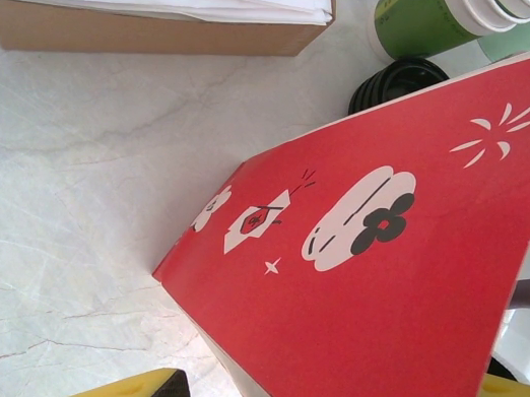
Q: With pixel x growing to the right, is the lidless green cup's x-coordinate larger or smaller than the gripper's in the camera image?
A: larger
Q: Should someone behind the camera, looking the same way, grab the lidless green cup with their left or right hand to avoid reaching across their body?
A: right
